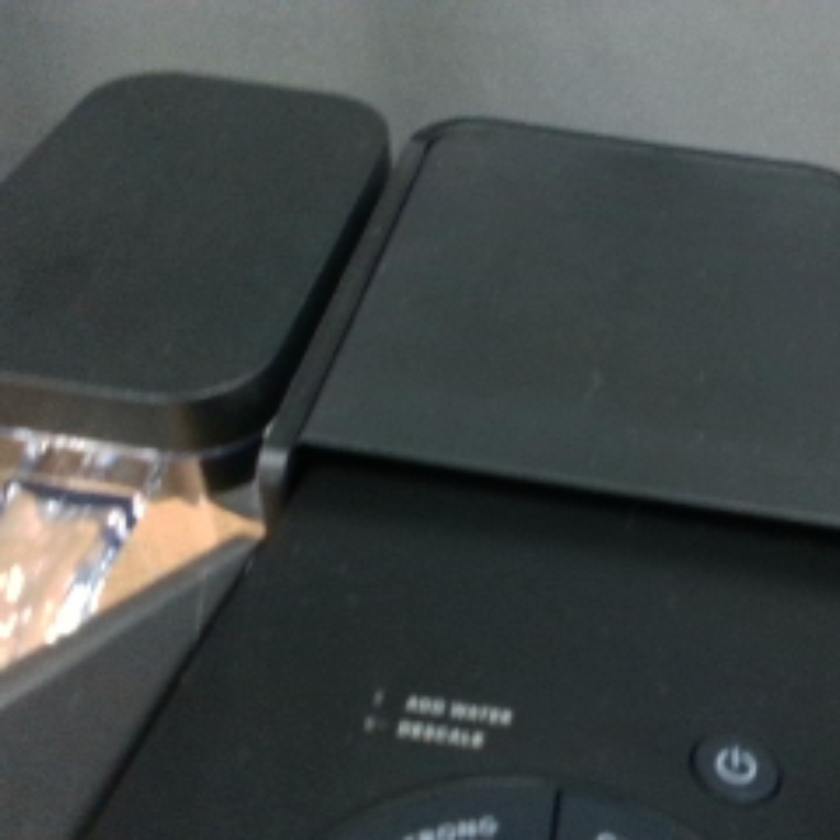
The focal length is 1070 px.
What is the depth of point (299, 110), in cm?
27.0
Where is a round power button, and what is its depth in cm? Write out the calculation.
Location: (736, 771)
Edge pixels: (695, 749), (776, 790)
Size in pixels = sqrt((776 - 695)^2 + (790 - 749)^2) = 91 px
Real size ≈ 1.2 cm
Depth = focal length * real size / size in pixels = 1070 * 1.2 / 91 = 14.1 cm
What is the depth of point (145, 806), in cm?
13.9
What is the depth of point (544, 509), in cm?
18.6
